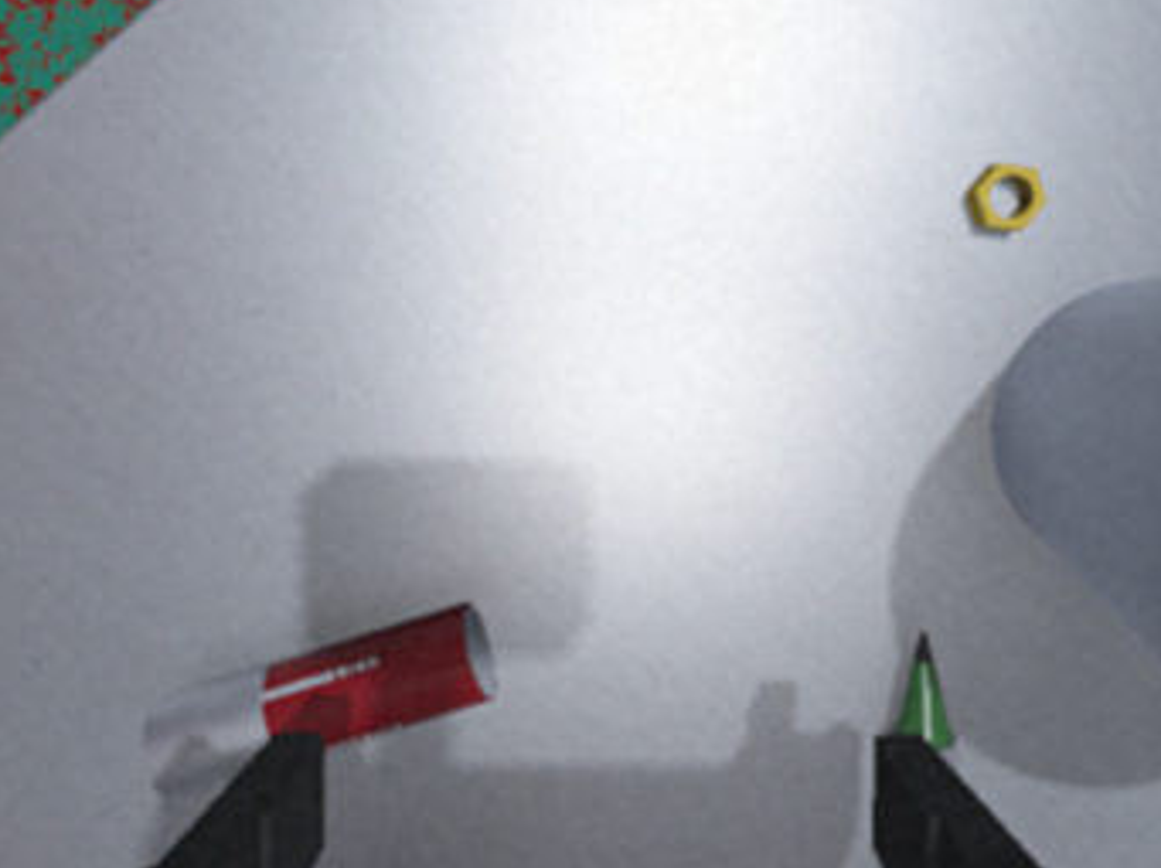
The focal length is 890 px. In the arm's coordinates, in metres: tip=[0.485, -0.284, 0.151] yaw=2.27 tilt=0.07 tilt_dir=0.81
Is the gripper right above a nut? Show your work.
Nut: at (1026, 195)
Where the gripper would land: (596, 628)
Error right in the picture: about 0.090 m
Error up in the picture: about 0.094 m
Picture right, in the arm's axes = (cos(yaw), sin(yaw)) = (cos(2.27), sin(2.27)) = (-0.644, 0.765)
Picture up, in the arm's axes = (-sin(yaw), cos(yaw)) = (-0.765, -0.644)
Move = error right * picture right + error up * picture up = 0.090 * (-0.644, 0.765) + 0.094 * (-0.765, -0.644) = (-0.130, 0.008) m
Target = tip + move = (0.485, -0.284) + (-0.130, 0.008) = (0.355, -0.276) m
Length of the move = sqrt((-0.130)^2 + 0.008^2) = 0.130 m
Lined up (within 0.02 m)? 0.130 >= 0.02, so no
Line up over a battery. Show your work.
Battery: at (321, 699)
Where the gripper would land: (596, 628)
Error right in the picture: about -0.055 m
Error up in the picture: about -0.006 m
Picture right, in the arm's axes = (cos(yaw), sin(yaw)) = (cos(2.27), sin(2.27)) = (-0.644, 0.765)
Picture up, in the arm's axes = (-sin(yaw), cos(yaw)) = (-0.765, -0.644)
Move = error right * picture right + error up * picture up = -0.055 * (-0.644, 0.765) + (-0.006) * (-0.765, -0.644) = (0.040, -0.038) m
Target = tip + move = (0.485, -0.284) + (0.040, -0.038) = (0.525, -0.322) m
Length of the move = sqrt(0.040^2 + (-0.038)^2) = 0.055 m
Lined up before moving (within 0.02 m)? 0.055 >= 0.02, so no
